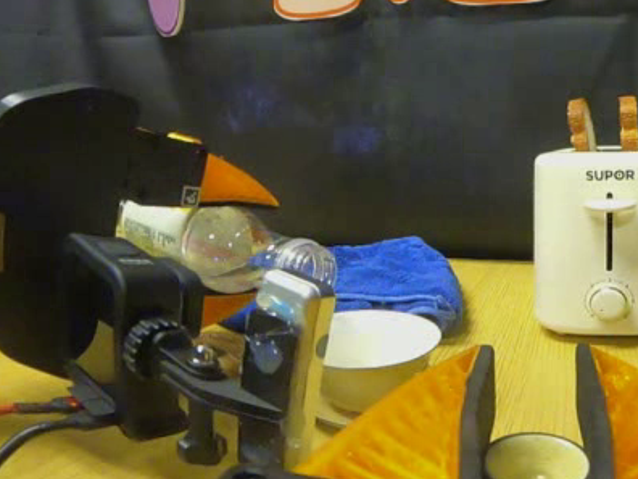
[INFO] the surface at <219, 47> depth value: 28.3 inches.
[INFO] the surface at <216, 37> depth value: 28.3 inches.
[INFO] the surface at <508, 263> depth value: 25.4 inches.
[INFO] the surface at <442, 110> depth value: 23.5 inches.
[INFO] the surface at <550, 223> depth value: 14.6 inches.
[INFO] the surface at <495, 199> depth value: 24.3 inches.
